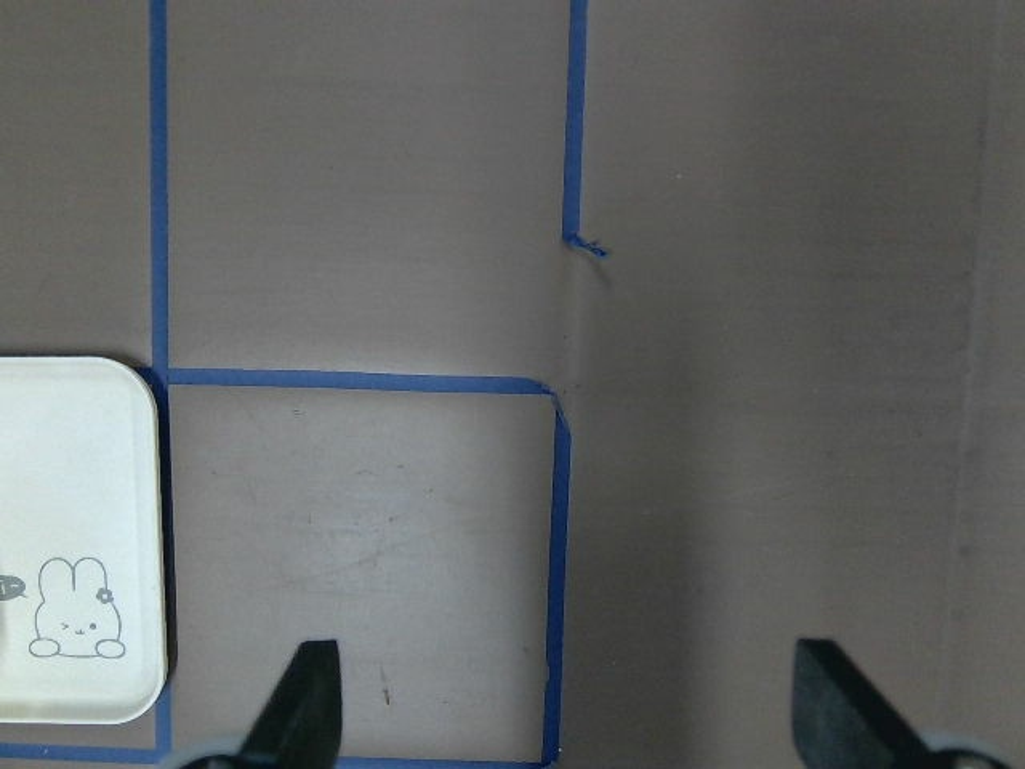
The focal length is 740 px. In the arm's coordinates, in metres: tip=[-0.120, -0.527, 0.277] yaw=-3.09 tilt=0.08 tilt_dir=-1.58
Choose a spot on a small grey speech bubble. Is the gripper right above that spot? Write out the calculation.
Small grey speech bubble: at (12, 585)
Going straight down, the gripper lands at: (539, 466)
Gap right in the image ≈ -0.322 m
Gap up in the image ≈ -0.067 m
Image right, in the arm's axes = (cos(yaw), sin(yaw)) = (cos(-3.09), sin(-3.09)) = (-0.999, -0.052)
Image up, in the arm's axes = (-sin(yaw), cos(yaw)) = (0.052, -0.999)
Move = gap right * image right + gap up * image up = -0.322 * (-0.999, -0.052) + (-0.067) * (0.052, -0.999) = (0.318, 0.084) m
Target = tip + move = (-0.120, -0.527) + (0.318, 0.084) = (0.198, -0.443) m
Distance to move = sqrt(0.318^2 + 0.084^2) = 0.329 m
Lined up (within 0.02 m)? 0.329 >= 0.02, so no
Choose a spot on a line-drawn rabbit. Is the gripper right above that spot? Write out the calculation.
Line-drawn rabbit: at (76, 616)
Going straight down, the gripper lands at: (539, 466)
Gap right in the image ≈ -0.284 m
Gap up in the image ≈ -0.087 m
Image right, in the arm's axes = (cos(yaw), sin(yaw)) = (cos(-3.09), sin(-3.09)) = (-0.999, -0.052)
Image up, in the arm's axes = (-sin(yaw), cos(yaw)) = (0.052, -0.999)
Move = gap right * image right + gap up * image up = -0.284 * (-0.999, -0.052) + (-0.087) * (0.052, -0.999) = (0.279, 0.102) m
Target = tip + move = (-0.120, -0.527) + (0.279, 0.102) = (0.159, -0.425) m
Distance to move = sqrt(0.279^2 + 0.102^2) = 0.297 m
Lined up (within 0.02 m)? 0.297 >= 0.02, so no
